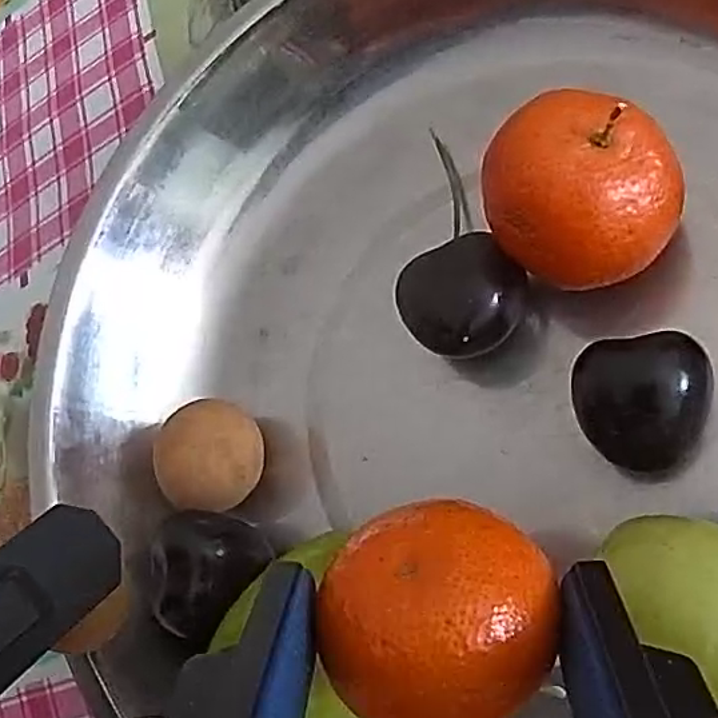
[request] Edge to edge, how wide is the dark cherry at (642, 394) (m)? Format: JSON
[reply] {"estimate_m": 0.027}
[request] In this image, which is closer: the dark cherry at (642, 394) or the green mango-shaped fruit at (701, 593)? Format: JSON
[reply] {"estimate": "green mango-shaped fruit"}
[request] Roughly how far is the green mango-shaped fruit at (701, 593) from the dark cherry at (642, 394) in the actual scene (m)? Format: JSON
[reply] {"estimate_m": 0.040}
